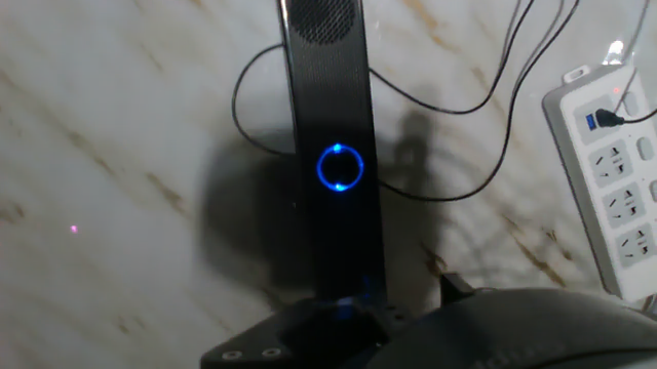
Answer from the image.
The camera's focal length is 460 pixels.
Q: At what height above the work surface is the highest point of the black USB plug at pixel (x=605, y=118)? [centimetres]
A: 5.5
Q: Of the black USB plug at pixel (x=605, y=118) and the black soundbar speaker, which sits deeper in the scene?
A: black USB plug
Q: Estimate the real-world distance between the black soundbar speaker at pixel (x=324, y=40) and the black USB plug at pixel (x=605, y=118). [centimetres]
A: 23.7
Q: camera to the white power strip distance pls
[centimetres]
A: 40.1
